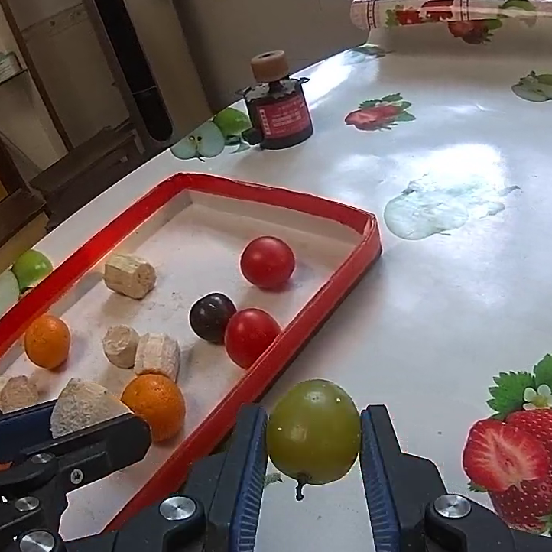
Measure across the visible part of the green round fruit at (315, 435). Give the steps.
Actual size ≈ 2.6 cm
Edge pixels: (284, 393), (344, 475)
Size in the image = √((344 − 284)² + (475 − 393)²) = 102 px
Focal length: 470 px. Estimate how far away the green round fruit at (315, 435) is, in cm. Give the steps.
Distance from the camera = focal length × actual size / size in the image = 470 × 2.6 / 102 = 12.0 cm
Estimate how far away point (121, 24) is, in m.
1.55
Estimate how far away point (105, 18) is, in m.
1.53
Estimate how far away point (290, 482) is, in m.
0.20
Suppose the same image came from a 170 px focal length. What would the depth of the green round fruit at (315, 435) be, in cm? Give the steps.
Distance from the camera = focal length × actual size / size in the image = 170 × 2.6 / 102 = 4.3 cm
